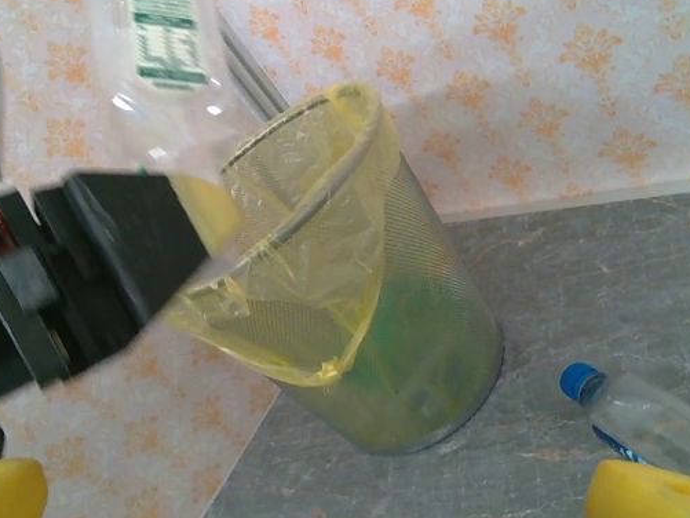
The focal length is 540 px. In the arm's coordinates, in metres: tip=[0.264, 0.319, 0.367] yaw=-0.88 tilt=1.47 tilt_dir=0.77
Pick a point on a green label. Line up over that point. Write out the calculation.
Green label: pixel (153, 14)
Going straight down, the gripper lands: below the picture
Offset right in the picture ≈ -0.028 m
Offset up in the picture ≈ 0.203 m
Picture right, in the arm's axes = (cos(yaw), sin(yaw)) = (cos(-0.88), sin(-0.88)) = (0.637, -0.771)
Picture up, in the arm's axes = (-sin(yaw), cos(yaw)) = (0.771, 0.637)
Move = offset right × picture right + offset up × picture up = -0.028 × (0.637, -0.771) + 0.203 × (0.771, 0.637) = (0.139, 0.151) m
Goal = tip + move = (0.264, 0.319) + (0.139, 0.151) = (0.403, 0.470) m
Distance to move = √(0.139² + 0.151²) = 0.205 m
Already lined up (within 0.02 m)? 0.205 ≥ 0.02, so no
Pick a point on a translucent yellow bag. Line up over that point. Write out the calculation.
Translucent yellow bag: pixel (408, 357)
Going straight down, the gripper lands: below the picture
Offset right in the picture ≈ -0.070 m
Offset up in the picture ≈ 0.285 m
Picture right, in the arm's axes = (cos(yaw), sin(yaw)) = (cos(-0.88), sin(-0.88)) = (0.637, -0.771)
Picture up, in the arm's axes = (-sin(yaw), cos(yaw)) = (0.771, 0.637)
Move = offset right × picture right + offset up × picture up = -0.070 × (0.637, -0.771) + 0.285 × (0.771, 0.637) = (0.175, 0.236) m
Goal = tip + move = (0.264, 0.319) + (0.175, 0.236) = (0.439, 0.555) m
Distance to move = √(0.175² + 0.236²) = 0.294 m
Already lined up (within 0.02 m)? 0.294 ≥ 0.02, so no
